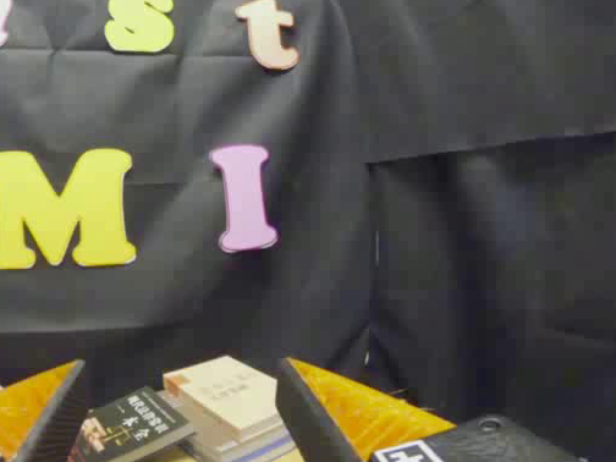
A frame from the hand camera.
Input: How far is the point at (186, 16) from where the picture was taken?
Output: Approximately 38.6 inches
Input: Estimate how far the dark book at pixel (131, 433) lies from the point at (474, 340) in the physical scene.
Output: Approximately 29.2 inches
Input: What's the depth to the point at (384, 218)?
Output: Approximately 44.5 inches
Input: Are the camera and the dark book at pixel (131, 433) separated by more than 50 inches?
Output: Nope
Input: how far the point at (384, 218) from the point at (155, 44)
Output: Approximately 34.0 inches
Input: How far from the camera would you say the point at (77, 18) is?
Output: Approximately 31.6 inches
